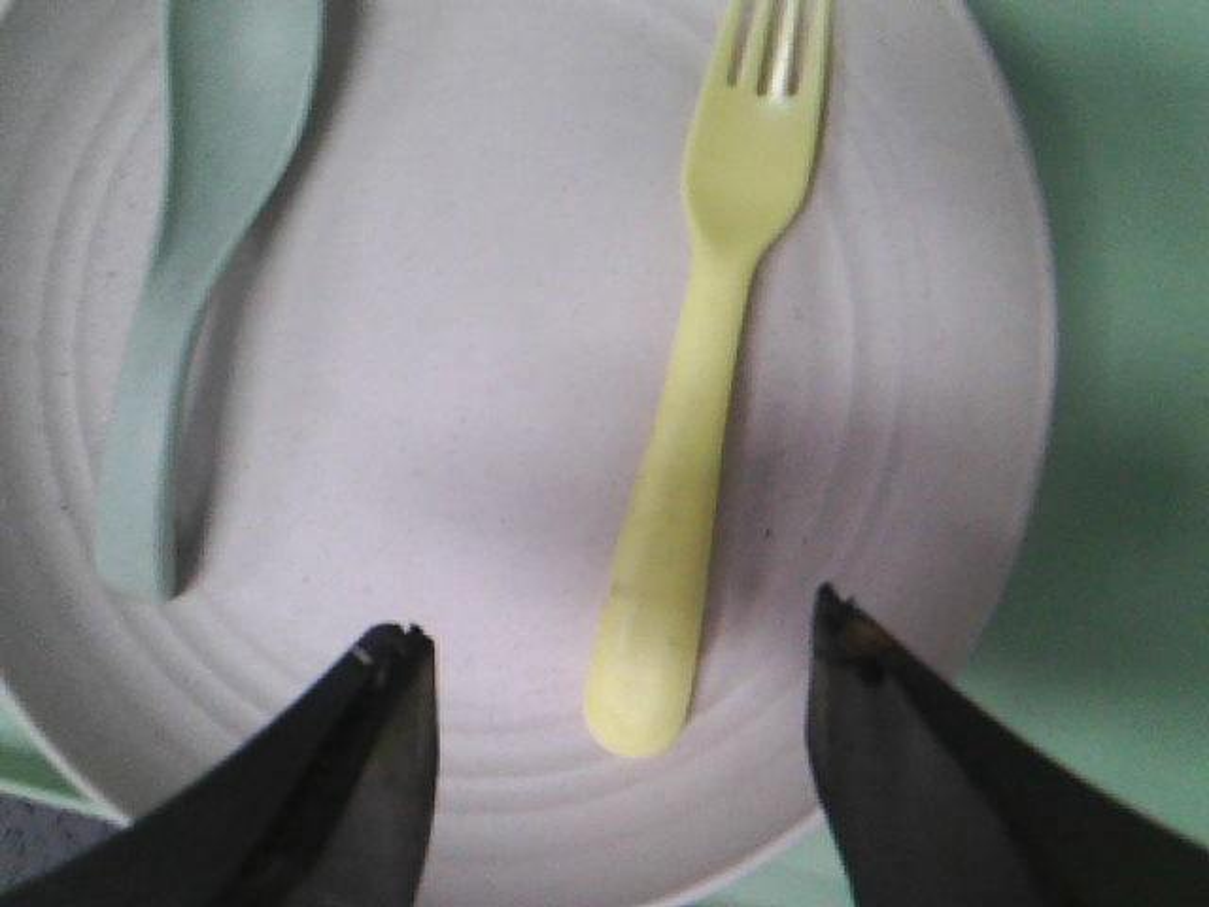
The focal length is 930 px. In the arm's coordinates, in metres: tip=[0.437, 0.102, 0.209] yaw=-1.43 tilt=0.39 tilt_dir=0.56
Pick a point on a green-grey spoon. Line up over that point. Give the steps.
Green-grey spoon: pixel (240, 57)
Going straight down, the gripper lands at: (681, 584)
Error right in the picture ≈ -0.094 m
Error up in the picture ≈ 0.114 m
Picture right, in the arm's axes = (cos(yaw), sin(yaw)) = (cos(-1.43), sin(-1.43)) = (0.140, -0.990)
Picture up, in the arm's axes = (-sin(yaw), cos(yaw)) = (0.990, 0.140)
Move = error right * picture right + error up * picture up = -0.094 * (0.140, -0.990) + 0.114 * (0.990, 0.140) = (0.100, 0.109) m
New position = tip + move = (0.437, 0.102) + (0.100, 0.109) = (0.537, 0.211) m
Distance to move = sqrt(0.100^2 + 0.109^2) = 0.148 m
Lined up already (within 0.02 m)? 0.148 >= 0.02, so no
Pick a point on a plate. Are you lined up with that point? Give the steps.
Plate: pixel (425, 382)
Going straight down, the gripper lands at: (681, 584)
Error right in the picture ≈ -0.056 m
Error up in the picture ≈ 0.043 m
Picture right, in the arm's axes = (cos(yaw), sin(yaw)) = (cos(-1.43), sin(-1.43)) = (0.140, -0.990)
Picture up, in the arm's axes = (-sin(yaw), cos(yaw)) = (0.990, 0.140)
Move = error right * picture right + error up * picture up = -0.056 * (0.140, -0.990) + 0.043 * (0.990, 0.140) = (0.035, 0.061) m
New position = tip + move = (0.437, 0.102) + (0.035, 0.061) = (0.472, 0.163) m
Distance to move = sqrt(0.035^2 + 0.061^2) = 0.070 m
Lined up (within 0.02 m)? 0.070 >= 0.02, so no
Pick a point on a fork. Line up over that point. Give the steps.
Fork: pixel (758, 123)
Going straight down, the gripper lands at: (681, 584)
Error right in the picture ≈ 0.017 m
Error up in the picture ≈ 0.093 m
Picture right, in the arm's axes = (cos(yaw), sin(yaw)) = (cos(-1.43), sin(-1.43)) = (0.140, -0.990)
Picture up, in the arm's axes = (-sin(yaw), cos(yaw)) = (0.990, 0.140)
Move = error right * picture right + error up * picture up = 0.017 * (0.140, -0.990) + 0.093 * (0.990, 0.140) = (0.094, -0.004) m
New position = tip + move = (0.437, 0.102) + (0.094, -0.004) = (0.531, 0.098) m
Distance to move = sqrt(0.094^2 + (-0.004)^2) = 0.094 m
Lined up already (within 0.02 m)? 0.094 >= 0.02, so no
